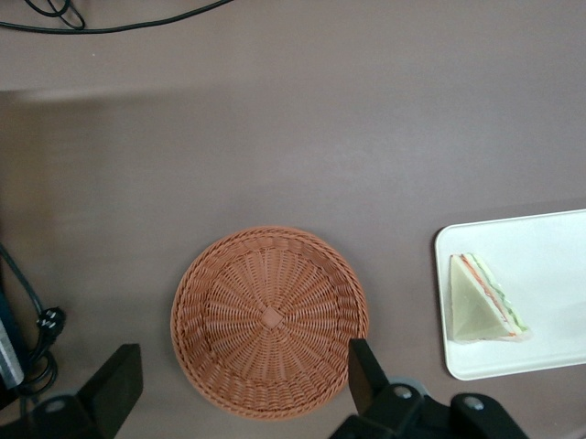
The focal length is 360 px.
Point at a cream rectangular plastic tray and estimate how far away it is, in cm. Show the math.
Pixel: (534, 255)
Endpoints: (507, 218), (525, 371)
Size in pixels = √((525 − 507)² + (371 − 218)²) = 154 px
Physical size ≈ 26.5 cm
Depth = focal length × physical size ÷ size in pixels = 360 × 26.5 ÷ 154 = 61.9 cm
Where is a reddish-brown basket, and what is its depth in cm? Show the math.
Pixel: (269, 306)
Endpoints: (229, 411), (306, 232)
Size in pixels = √((306 − 229)² + (411 − 232)²) = 195 px
Physical size ≈ 29.0 cm
Depth = focal length × physical size ÷ size in pixels = 360 × 29.0 ÷ 195 = 53.5 cm
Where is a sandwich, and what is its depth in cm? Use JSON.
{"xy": [482, 315], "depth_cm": 53.9}
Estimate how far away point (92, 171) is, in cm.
56.4
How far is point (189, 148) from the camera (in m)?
0.57
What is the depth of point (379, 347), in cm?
59.6
